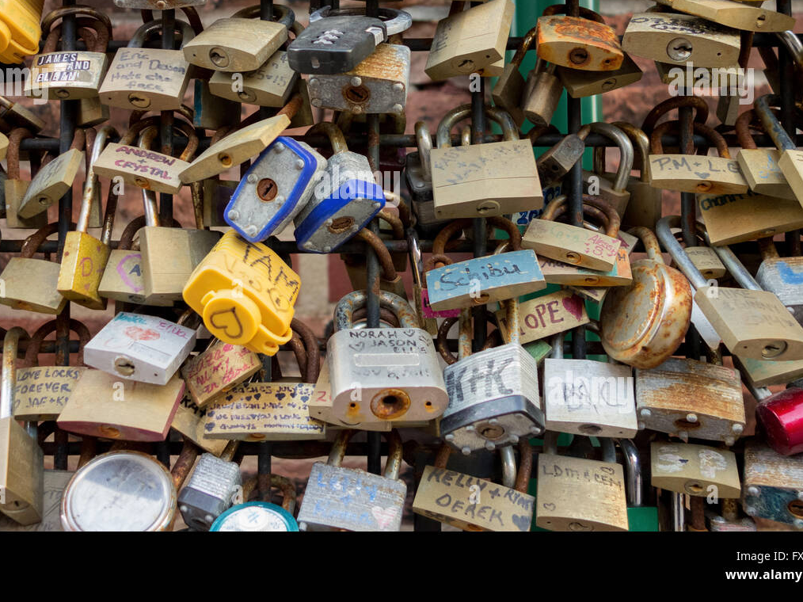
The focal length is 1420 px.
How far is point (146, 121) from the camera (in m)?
0.61
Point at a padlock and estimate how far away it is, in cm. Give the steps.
Position in the image: (14, 447)
Endpoints: (8, 330), (23, 523)
Size in pixels = √((23 − 8)² + (523 − 330)²) = 194 px
Physical size ≈ 7.6 cm
Depth = focal length × physical size / size in pixels = 1420 × 7.6 / 194 = 55.6 cm
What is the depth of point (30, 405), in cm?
57.6
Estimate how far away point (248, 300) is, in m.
0.53
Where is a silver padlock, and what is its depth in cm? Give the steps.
Position in the image: (384, 366)
Endpoints: (339, 301), (420, 420)
Size in pixels = √((420 − 339)² + (420 − 301)²) = 144 px
Physical size ≈ 5.5 cm
Depth = focal length × physical size / size in pixels = 1420 × 5.5 / 144 = 54.2 cm
